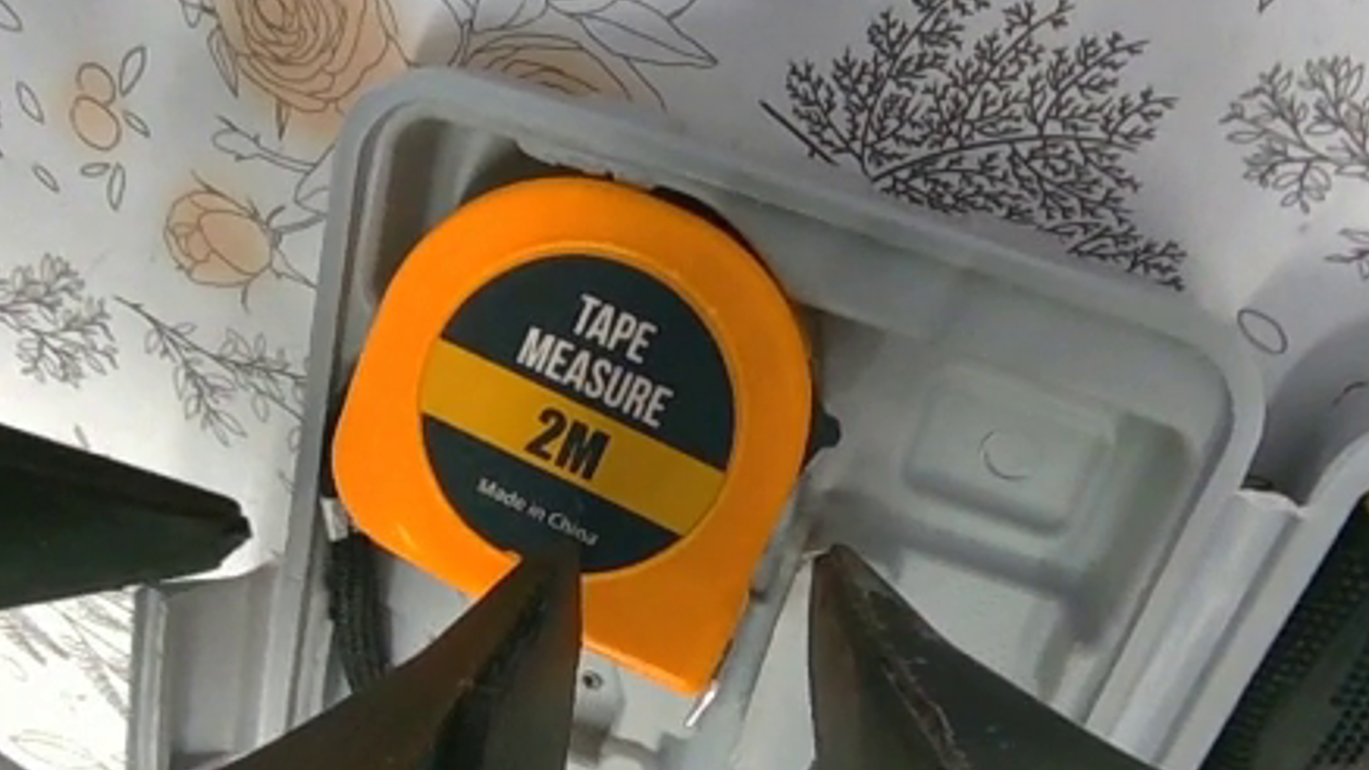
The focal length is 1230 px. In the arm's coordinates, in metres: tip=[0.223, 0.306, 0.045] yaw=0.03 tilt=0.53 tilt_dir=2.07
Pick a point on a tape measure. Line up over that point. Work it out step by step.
Tape measure: pixel (584, 364)
Going straight down, the gripper lands at: (703, 549)
Error right in the picture ~ -0.016 m
Error up in the picture ~ 0.022 m
Picture right, in the arm's axes = (cos(yaw), sin(yaw)) = (cos(0.03), sin(0.03)) = (1.000, 0.030)
Picture up, in the arm's axes = (-sin(yaw), cos(yaw)) = (-0.030, 1.000)
Move = error right * picture right + error up * picture up = -0.016 * (1.000, 0.030) + 0.022 * (-0.030, 1.000) = (-0.017, 0.022) m
New position = tip + move = (0.223, 0.306) + (-0.017, 0.022) = (0.206, 0.328) m
Distance to move = sqrt((-0.017)**2 + 0.022**2) = 0.028 m
Lined up before moving (within 0.02 m)? 0.028 >= 0.02, so no
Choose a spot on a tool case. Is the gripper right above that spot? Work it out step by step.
Tool case: pixel (1051, 474)
Going straight down, the gripper lands at: (703, 549)
Error right in the picture ~ 0.042 m
Error up in the picture ~ 0.002 m
Picture right, in the arm's axes = (cos(yaw), sin(yaw)) = (cos(0.03), sin(0.03)) = (1.000, 0.030)
Picture up, in the arm's axes = (-sin(yaw), cos(yaw)) = (-0.030, 1.000)
Move = error right * picture right + error up * picture up = 0.042 * (1.000, 0.030) + 0.002 * (-0.030, 1.000) = (0.042, 0.003) m
New position = tip + move = (0.223, 0.306) + (0.042, 0.003) = (0.265, 0.309) m
Distance to move = sqrt(0.042**2 + 0.003**2) = 0.042 m
Lined up (within 0.02 m)? 0.042 >= 0.02, so no
